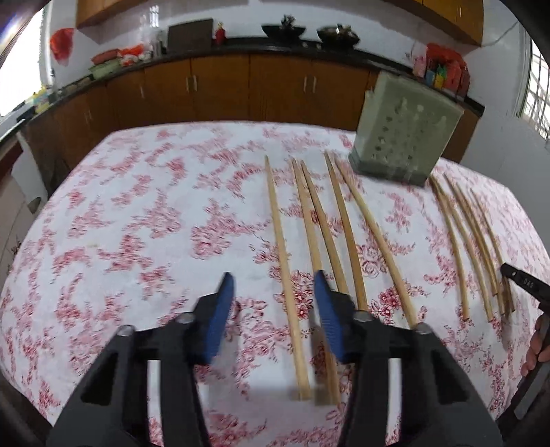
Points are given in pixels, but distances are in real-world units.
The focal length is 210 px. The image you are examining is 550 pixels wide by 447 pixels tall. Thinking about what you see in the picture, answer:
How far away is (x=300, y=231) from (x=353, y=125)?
4.536ft

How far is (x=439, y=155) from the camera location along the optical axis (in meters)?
0.222

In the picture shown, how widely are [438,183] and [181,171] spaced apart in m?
0.395

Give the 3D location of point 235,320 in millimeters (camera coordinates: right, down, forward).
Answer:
(-27, 68, 135)

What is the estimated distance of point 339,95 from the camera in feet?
3.689

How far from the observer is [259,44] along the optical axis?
1096mm

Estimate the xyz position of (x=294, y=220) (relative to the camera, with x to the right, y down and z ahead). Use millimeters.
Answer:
(19, -3, 202)

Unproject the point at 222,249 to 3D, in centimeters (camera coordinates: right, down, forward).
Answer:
(-4.3, 2.2, 17.4)

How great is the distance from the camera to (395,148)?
22.8 centimetres

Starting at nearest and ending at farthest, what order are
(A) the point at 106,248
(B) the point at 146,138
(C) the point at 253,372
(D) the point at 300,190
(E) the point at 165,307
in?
(C) the point at 253,372, (E) the point at 165,307, (A) the point at 106,248, (D) the point at 300,190, (B) the point at 146,138

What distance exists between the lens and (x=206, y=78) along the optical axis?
105.1 cm

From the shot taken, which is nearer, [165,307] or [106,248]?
[165,307]

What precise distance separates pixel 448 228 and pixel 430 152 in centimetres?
10.6

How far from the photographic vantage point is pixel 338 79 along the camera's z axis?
3.431ft

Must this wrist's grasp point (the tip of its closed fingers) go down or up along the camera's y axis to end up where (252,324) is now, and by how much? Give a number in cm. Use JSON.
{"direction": "down", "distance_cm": 3.4}

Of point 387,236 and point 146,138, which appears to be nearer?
point 387,236

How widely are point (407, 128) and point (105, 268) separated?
0.358m

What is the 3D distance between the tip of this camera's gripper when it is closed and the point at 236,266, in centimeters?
4.5

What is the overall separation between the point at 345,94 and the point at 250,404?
4.797 feet

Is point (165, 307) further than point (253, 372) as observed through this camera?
Yes

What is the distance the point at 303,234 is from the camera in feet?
0.628

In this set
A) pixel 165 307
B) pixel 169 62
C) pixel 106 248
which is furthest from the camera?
pixel 169 62

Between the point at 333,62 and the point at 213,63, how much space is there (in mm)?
721

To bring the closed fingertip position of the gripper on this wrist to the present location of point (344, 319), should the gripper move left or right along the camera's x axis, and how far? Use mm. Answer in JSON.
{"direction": "right", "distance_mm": 29}

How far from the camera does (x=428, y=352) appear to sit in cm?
5.0

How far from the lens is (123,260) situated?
154 mm

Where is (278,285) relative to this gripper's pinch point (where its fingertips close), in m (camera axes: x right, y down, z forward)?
(0.003, 0.012, 0.026)
